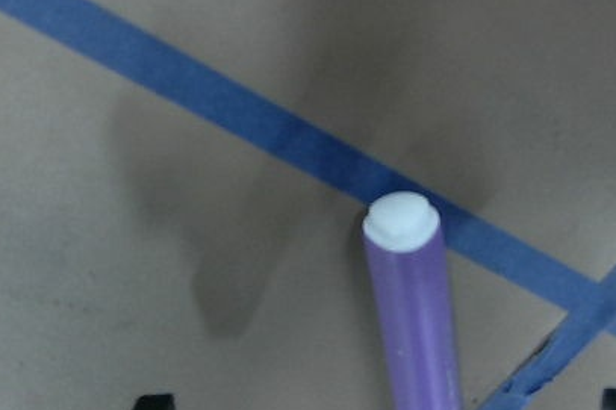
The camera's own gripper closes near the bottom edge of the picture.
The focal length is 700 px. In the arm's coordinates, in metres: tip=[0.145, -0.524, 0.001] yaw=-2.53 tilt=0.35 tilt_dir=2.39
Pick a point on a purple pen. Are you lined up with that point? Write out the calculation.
Purple pen: at (401, 227)
Where the gripper would land: (376, 369)
Gap right in the image: about 0.003 m
Gap up in the image: about 0.048 m
Image right, in the arm's axes = (cos(yaw), sin(yaw)) = (cos(-2.53), sin(-2.53)) = (-0.819, -0.574)
Image up, in the arm's axes = (-sin(yaw), cos(yaw)) = (0.574, -0.819)
Move = gap right * image right + gap up * image up = 0.003 * (-0.819, -0.574) + 0.048 * (0.574, -0.819) = (0.025, -0.041) m
Target = tip + move = (0.145, -0.524) + (0.025, -0.041) = (0.170, -0.565) m
Length of the move = sqrt(0.025^2 + (-0.041)^2) = 0.048 m
Lined up (within 0.02 m)? 0.048 >= 0.02, so no
